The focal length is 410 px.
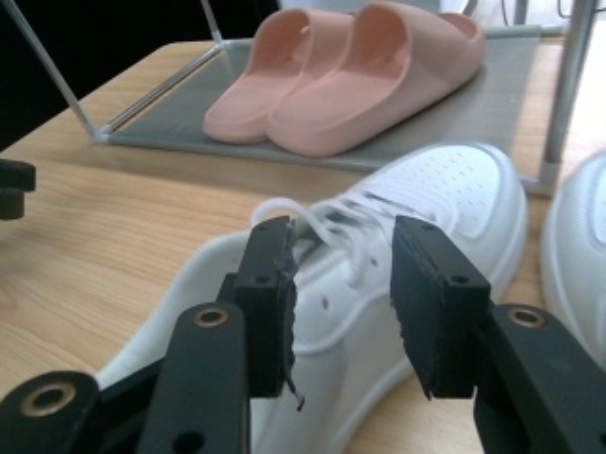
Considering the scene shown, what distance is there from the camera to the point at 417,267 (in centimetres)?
8.3

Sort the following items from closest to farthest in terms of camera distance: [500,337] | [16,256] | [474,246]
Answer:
[500,337], [474,246], [16,256]

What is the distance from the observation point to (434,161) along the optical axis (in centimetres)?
23.3

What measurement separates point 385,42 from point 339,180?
151 mm

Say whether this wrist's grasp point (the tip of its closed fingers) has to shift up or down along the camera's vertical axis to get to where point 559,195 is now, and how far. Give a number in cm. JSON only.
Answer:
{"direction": "up", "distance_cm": 2.3}

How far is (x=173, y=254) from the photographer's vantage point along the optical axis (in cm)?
31.8

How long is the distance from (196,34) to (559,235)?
1584 mm

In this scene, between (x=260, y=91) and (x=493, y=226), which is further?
(x=260, y=91)

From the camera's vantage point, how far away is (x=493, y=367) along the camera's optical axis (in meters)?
0.07

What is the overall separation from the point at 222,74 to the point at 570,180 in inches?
18.02

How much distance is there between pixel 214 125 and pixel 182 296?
0.899 feet

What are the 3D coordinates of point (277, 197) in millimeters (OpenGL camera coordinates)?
(-20, 24, -332)

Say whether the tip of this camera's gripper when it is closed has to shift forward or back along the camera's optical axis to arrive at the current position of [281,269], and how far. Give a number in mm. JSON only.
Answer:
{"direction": "back", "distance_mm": 32}

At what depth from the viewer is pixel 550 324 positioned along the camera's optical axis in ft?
0.22

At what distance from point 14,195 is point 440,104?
0.36 metres

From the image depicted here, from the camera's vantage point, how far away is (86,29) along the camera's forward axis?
4.088 ft

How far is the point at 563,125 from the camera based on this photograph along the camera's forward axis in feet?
0.77

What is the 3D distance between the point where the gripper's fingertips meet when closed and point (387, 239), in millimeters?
56

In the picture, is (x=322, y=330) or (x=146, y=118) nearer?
(x=322, y=330)

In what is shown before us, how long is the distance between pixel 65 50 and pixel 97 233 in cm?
113.4

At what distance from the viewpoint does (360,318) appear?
5.46 inches

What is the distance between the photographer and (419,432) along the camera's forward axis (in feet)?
0.62

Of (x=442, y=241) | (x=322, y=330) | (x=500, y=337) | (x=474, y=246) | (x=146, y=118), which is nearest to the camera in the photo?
(x=500, y=337)

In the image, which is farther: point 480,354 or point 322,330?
point 322,330

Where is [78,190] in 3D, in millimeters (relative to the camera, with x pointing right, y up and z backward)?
(-231, 38, -426)

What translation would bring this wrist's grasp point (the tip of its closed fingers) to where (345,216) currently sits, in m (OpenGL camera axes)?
(0.009, 0.011, -0.074)

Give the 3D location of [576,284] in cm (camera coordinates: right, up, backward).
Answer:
(11.7, -2.5, -17.4)
